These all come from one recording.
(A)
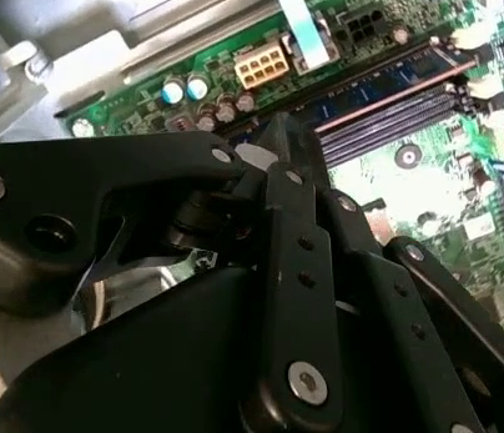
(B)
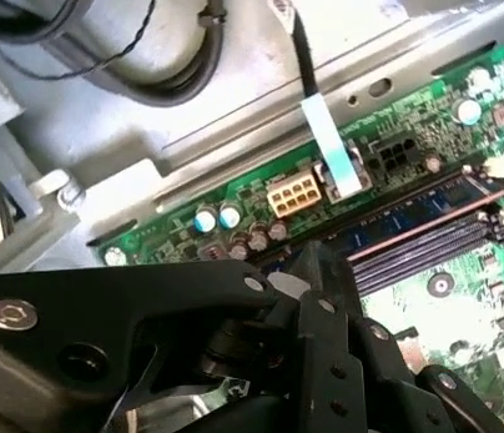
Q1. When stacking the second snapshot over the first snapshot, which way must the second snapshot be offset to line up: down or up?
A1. up

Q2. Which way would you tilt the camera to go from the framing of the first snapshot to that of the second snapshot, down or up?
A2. up

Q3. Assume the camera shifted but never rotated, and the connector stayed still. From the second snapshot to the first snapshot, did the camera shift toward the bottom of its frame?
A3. yes

